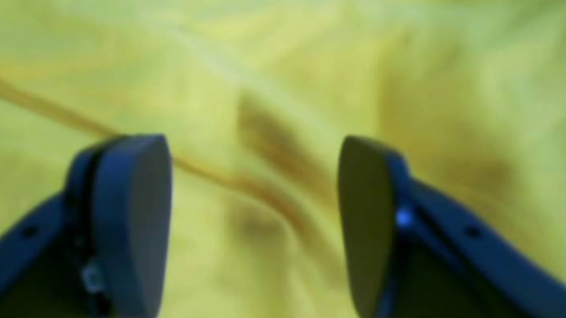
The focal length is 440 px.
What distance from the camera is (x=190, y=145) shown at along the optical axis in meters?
0.195

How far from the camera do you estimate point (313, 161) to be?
18.7 cm

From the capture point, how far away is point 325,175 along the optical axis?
0.609 ft

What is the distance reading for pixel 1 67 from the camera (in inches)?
8.29

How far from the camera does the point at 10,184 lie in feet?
0.643

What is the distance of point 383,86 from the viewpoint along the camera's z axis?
7.81 inches

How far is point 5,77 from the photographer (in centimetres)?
20.9

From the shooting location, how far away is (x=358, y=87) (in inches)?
7.82

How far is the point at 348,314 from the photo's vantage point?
174 mm
